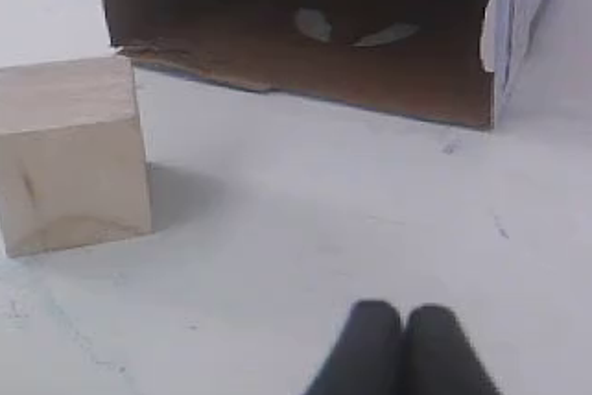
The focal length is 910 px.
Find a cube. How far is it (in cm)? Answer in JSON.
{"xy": [59, 131], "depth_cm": 37.1}
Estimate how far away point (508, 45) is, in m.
0.49
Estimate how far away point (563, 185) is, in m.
0.45
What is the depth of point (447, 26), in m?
0.58
